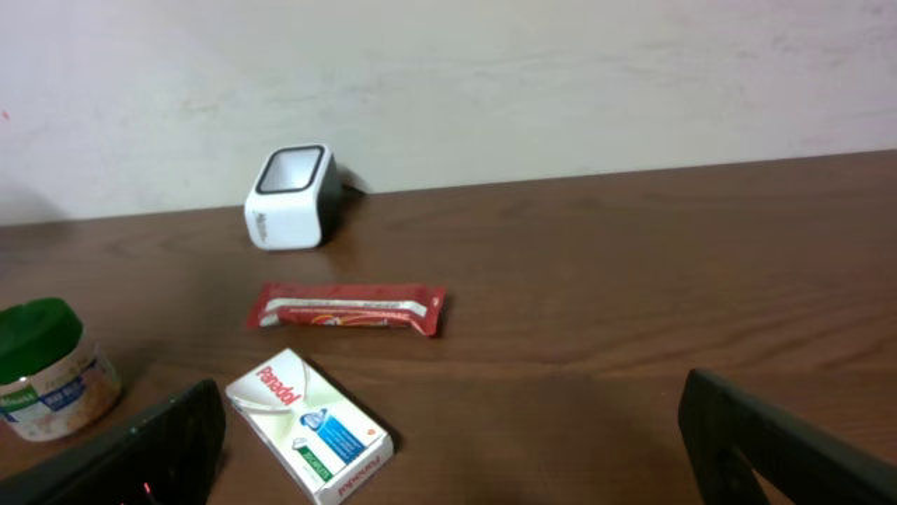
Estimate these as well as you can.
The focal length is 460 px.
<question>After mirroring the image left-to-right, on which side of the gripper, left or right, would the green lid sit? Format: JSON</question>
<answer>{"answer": "right"}</answer>
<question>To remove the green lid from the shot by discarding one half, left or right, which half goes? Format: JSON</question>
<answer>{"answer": "left"}</answer>
